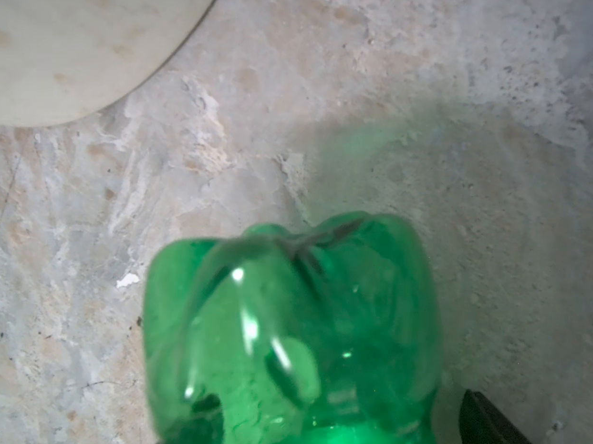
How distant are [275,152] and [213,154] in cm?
2.4

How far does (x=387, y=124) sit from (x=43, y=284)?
6.21 inches

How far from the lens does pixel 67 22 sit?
0.311 ft

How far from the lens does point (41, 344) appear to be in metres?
0.16

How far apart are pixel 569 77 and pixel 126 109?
148mm

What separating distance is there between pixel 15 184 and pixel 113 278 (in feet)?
0.21

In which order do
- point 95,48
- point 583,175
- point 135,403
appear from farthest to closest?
point 135,403 → point 95,48 → point 583,175

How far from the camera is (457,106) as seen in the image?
0.09 m

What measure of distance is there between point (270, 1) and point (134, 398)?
150 mm

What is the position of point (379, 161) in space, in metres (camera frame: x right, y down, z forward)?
(0.026, -0.018, 0.098)

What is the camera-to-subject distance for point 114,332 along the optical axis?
0.467 ft

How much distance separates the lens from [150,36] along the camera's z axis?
112mm

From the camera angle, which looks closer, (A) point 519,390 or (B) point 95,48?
(A) point 519,390

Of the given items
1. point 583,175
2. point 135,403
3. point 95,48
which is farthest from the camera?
point 135,403

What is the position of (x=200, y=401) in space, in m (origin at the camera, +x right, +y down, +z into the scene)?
(-0.019, 0.034, 0.068)

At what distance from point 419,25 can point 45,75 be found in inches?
4.42

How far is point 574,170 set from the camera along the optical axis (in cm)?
7.8

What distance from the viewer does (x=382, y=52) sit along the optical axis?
96mm

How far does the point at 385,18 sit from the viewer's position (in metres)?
0.10

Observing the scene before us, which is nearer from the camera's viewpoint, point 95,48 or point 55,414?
point 95,48

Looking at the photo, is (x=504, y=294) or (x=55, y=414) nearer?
(x=504, y=294)

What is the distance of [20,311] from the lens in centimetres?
16.2

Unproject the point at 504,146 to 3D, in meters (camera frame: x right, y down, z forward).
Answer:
(0.059, -0.020, 0.084)
